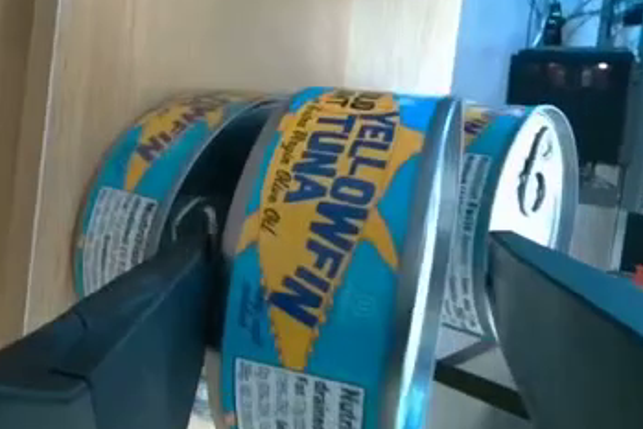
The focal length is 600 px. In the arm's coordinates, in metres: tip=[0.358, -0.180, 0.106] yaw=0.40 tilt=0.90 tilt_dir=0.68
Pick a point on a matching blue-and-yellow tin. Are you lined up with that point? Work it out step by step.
Matching blue-and-yellow tin: pixel (133, 197)
Spot straight below the gripper: (40, 180)
Gap right in the picture ~ -0.011 m (as if seen from straight overhead; perspective puts the point's pixel right of the landing spot)
Gap up in the picture ~ 0.005 m (as if seen from straight overhead; perspective puts the point's pixel below the landing spot)
Picture right, in the arm's axes = (cos(yaw), sin(yaw)) = (cos(0.40), sin(0.40)) = (0.921, 0.389)
Picture up, in the arm's axes = (-sin(yaw), cos(yaw)) = (-0.389, 0.921)
Move = gap right * picture right + gap up * picture up = -0.011 * (0.921, 0.389) + 0.005 * (-0.389, 0.921) = (-0.012, 0.000) m
Target = tip + move = (0.358, -0.180) + (-0.012, 0.000) = (0.346, -0.180) m
Length of the move = sqrt((-0.012)**2 + 0.000**2) = 0.012 m
Lined up (within 0.02 m)? 0.012 < 0.02, so yes
